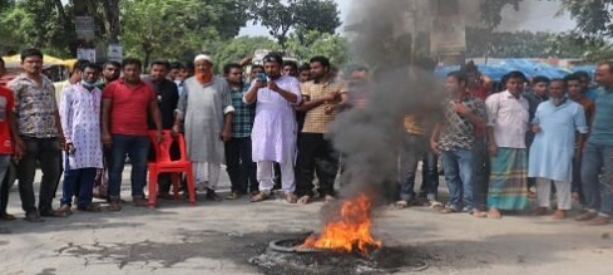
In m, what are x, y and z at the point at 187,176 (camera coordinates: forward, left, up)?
(8.14, 1.40, -0.46)

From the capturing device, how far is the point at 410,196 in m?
8.32

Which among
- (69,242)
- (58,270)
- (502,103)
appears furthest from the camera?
(502,103)

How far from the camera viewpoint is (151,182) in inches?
310

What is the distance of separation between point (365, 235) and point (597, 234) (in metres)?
2.56

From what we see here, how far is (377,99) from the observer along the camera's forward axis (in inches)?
235

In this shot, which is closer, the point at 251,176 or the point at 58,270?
the point at 58,270

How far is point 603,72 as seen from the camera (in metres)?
7.23

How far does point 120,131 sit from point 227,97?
1.41 metres

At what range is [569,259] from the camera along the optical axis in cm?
568

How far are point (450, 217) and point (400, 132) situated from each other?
5.72ft

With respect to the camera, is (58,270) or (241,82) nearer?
(58,270)

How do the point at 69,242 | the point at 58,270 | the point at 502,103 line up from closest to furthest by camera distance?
the point at 58,270 < the point at 69,242 < the point at 502,103

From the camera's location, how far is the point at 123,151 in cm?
770

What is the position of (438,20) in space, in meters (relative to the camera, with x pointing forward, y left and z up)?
(6.10, -1.14, 1.01)

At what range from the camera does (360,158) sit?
5914 mm

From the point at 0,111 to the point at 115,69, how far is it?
2.18 metres

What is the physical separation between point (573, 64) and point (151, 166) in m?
8.00

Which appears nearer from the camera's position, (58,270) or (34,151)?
(58,270)

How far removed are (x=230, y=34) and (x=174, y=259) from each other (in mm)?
33032

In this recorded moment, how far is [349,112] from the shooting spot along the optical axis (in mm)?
6231

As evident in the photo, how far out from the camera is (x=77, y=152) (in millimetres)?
7308

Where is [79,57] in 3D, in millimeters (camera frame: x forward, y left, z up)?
(11777, 3862, 1367)
